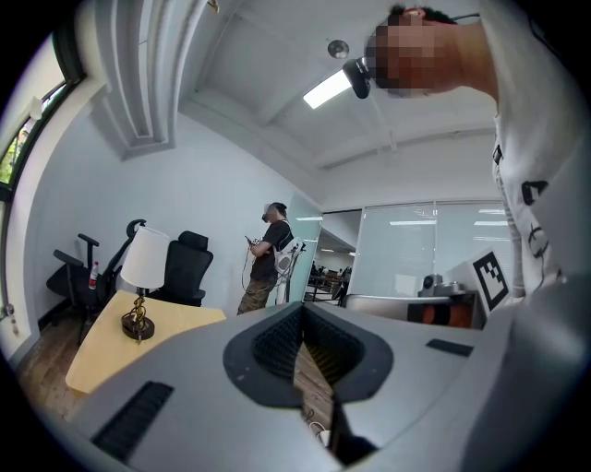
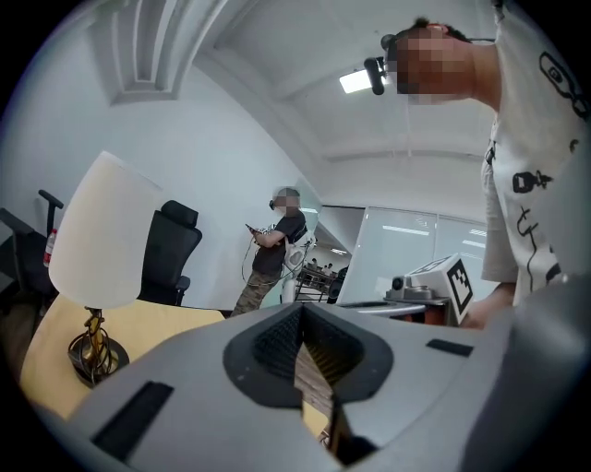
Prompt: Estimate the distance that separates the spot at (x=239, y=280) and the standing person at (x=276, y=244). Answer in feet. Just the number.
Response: 3.1

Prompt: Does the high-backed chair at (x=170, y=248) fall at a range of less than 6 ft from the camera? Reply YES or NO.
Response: YES.

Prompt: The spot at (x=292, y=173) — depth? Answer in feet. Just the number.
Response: 6.6

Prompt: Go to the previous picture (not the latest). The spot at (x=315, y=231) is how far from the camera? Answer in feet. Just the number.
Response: 8.9

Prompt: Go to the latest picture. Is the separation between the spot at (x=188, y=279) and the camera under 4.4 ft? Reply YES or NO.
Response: YES.

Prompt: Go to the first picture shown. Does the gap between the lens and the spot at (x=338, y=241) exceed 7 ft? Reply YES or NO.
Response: YES.

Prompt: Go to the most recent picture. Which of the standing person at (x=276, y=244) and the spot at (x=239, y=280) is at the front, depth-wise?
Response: standing person at (x=276, y=244)

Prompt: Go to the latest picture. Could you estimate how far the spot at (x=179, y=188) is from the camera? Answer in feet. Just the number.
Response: 3.4

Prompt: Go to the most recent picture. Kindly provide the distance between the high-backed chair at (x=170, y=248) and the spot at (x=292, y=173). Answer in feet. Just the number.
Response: 6.0

